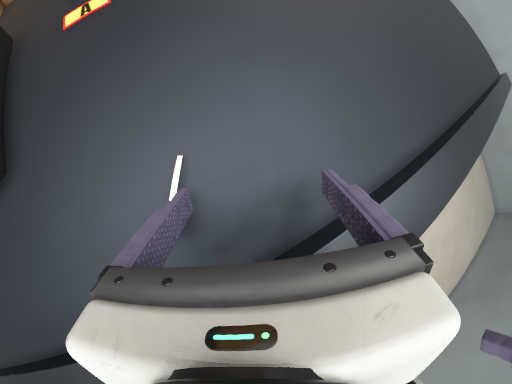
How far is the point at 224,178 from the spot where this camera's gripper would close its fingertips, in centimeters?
3.9

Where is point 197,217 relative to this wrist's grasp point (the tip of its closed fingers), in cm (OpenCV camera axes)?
(-5.9, 2.8, 0.9)

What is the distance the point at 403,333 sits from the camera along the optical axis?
3.8cm

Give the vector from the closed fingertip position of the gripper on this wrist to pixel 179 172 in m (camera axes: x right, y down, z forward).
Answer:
(-0.076, -0.018, 0.002)

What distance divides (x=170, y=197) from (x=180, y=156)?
0.141 feet

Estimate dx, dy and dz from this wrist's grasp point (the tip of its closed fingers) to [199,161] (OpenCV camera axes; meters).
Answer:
(-0.059, -0.031, 0.015)

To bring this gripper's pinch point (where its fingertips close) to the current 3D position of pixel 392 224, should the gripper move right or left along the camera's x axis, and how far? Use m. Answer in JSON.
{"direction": "right", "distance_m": 0.073}

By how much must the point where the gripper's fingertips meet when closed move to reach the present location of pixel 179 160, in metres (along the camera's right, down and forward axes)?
(-0.077, -0.030, 0.004)

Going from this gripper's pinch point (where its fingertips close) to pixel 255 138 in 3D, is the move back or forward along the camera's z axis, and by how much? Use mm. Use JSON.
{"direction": "forward", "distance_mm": 27}

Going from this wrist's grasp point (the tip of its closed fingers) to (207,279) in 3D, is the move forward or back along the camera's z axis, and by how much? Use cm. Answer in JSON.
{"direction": "back", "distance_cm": 13.6}

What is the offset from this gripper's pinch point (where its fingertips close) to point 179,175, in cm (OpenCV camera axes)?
(-7.6, -1.5, 0.2)

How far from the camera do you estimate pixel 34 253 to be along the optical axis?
175mm

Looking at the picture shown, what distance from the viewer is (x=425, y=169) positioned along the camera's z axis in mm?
216

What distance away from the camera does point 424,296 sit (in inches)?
1.80

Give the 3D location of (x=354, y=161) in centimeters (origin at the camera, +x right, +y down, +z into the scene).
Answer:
(12.3, -3.8, 25.3)

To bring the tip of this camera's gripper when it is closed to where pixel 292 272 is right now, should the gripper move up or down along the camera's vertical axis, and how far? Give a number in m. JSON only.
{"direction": "down", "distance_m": 0.029}

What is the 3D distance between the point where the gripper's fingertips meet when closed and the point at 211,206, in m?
0.050

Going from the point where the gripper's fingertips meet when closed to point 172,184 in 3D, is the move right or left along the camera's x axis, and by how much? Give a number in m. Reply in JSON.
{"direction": "left", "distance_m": 0.082}
